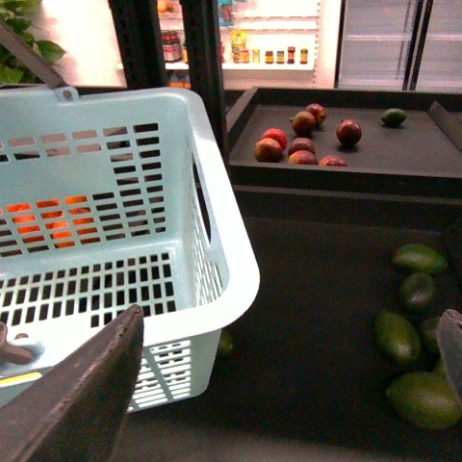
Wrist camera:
- the loose avocado width: 83 mm
- estimated 3D distance, the basket at (220, 250) to the loose avocado at (398, 337): 390 mm
- the basket observed depth: 243 mm
